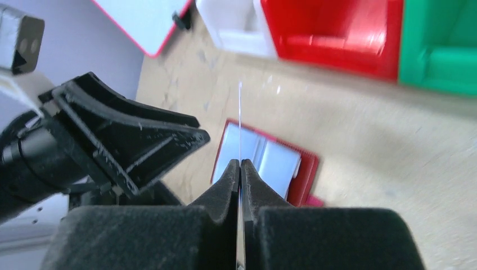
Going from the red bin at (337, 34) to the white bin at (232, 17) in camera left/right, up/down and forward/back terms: 0.109 metres left, 0.060 metres up and 0.086 metres forward.
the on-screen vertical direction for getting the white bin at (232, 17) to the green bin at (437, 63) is down
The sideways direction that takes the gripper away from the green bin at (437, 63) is left.
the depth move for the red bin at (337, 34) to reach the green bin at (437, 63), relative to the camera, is closer
